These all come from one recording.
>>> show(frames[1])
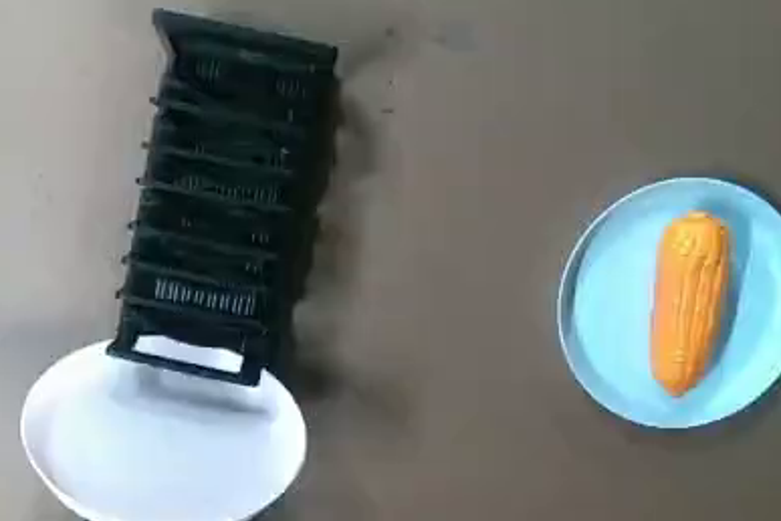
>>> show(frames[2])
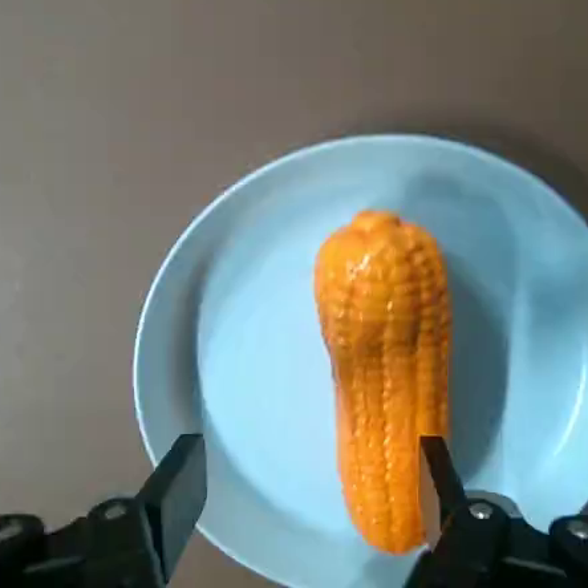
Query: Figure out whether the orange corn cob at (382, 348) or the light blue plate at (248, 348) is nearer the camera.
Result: orange corn cob
